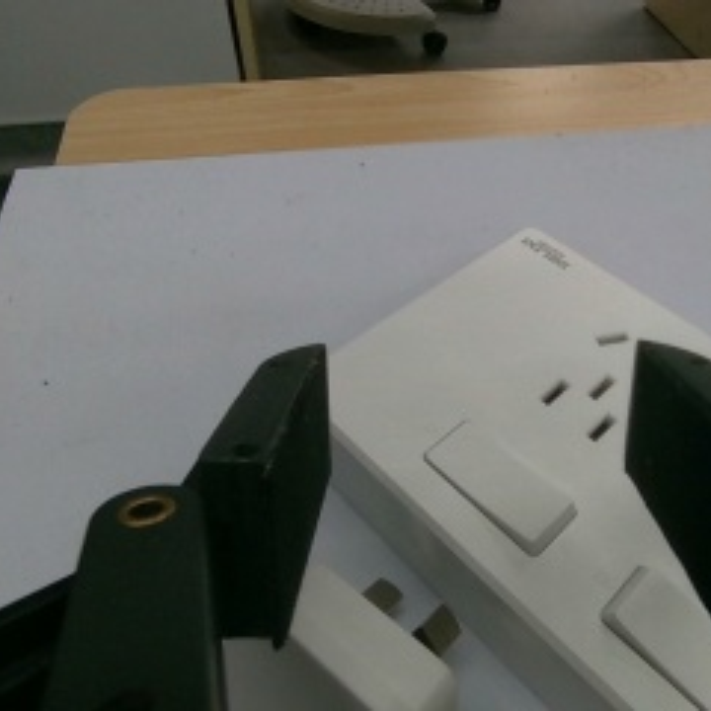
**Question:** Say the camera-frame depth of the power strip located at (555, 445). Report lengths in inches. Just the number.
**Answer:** 5

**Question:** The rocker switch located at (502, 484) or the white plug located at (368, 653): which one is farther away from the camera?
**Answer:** rocker switch

